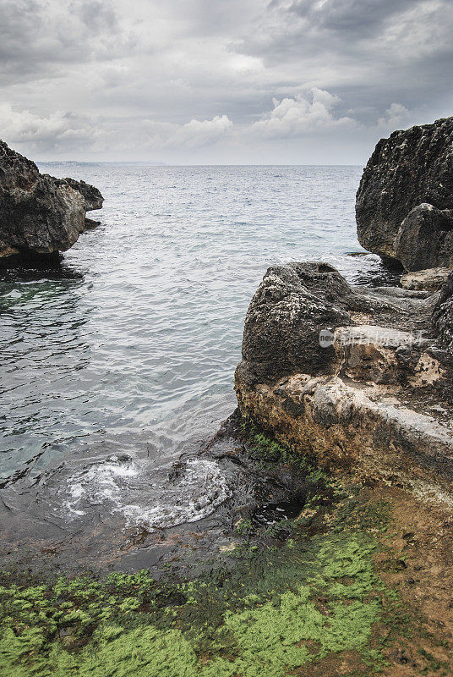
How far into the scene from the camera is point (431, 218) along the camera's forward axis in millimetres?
13891

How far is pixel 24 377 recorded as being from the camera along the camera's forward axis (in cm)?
941

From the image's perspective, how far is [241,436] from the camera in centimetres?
640

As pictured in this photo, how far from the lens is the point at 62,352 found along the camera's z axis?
35.3ft

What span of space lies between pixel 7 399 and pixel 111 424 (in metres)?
2.38

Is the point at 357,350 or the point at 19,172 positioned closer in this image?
the point at 357,350

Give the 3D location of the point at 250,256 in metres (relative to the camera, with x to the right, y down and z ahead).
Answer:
(1.22, -4.14, 21.67)

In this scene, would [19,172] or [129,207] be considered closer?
[19,172]

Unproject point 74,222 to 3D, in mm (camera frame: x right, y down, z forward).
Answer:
(-6776, -5153, 19047)

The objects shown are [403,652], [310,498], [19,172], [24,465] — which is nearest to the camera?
[403,652]

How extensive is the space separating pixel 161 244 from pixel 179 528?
22.5m

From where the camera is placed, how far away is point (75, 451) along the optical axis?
695cm

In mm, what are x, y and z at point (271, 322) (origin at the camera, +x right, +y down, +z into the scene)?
(637, -220, 6008)

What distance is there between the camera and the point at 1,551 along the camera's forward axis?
15.4 ft

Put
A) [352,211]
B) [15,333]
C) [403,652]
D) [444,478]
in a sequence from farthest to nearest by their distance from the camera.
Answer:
[352,211]
[15,333]
[444,478]
[403,652]

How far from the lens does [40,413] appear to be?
8062 mm

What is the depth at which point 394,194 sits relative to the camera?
1605 cm

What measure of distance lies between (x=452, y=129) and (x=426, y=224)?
354 cm

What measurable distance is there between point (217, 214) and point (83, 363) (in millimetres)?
32518

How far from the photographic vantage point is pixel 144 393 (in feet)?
29.8

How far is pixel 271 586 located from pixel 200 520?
61.1 inches

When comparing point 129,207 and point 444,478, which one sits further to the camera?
point 129,207

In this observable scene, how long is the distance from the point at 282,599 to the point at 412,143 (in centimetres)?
1663
